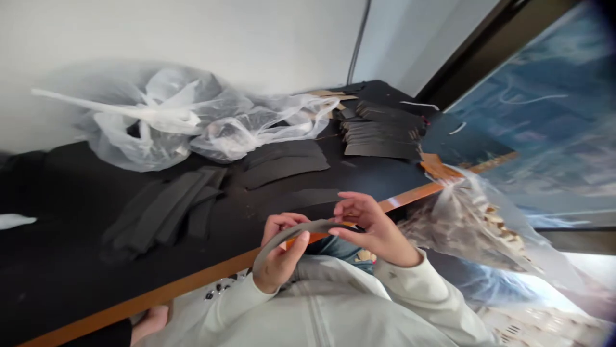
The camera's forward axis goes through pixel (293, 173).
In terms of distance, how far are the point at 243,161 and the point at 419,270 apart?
1.333 feet

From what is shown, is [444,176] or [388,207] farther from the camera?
[444,176]

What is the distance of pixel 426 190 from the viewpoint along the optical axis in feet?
1.179

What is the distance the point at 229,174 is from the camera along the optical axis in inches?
15.18

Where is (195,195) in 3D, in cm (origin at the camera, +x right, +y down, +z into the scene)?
(-20.4, 6.2, 31.9)

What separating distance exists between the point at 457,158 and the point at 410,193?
219mm

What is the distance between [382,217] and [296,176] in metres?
0.213

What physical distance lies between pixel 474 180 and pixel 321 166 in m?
0.384

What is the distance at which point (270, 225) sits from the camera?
21.3 centimetres

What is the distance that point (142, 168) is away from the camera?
36.1cm

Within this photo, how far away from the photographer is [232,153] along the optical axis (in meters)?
0.343

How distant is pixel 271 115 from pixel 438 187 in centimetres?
45.4

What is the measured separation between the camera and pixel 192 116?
29.9 centimetres

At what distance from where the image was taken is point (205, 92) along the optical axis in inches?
13.80

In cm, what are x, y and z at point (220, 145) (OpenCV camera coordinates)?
(-15.5, -7.9, 32.8)

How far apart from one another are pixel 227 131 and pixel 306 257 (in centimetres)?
40.7

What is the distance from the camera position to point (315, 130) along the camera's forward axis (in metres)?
0.419

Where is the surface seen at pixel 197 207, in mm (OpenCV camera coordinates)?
(-199, 93, 319)

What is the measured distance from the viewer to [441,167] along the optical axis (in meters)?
0.396
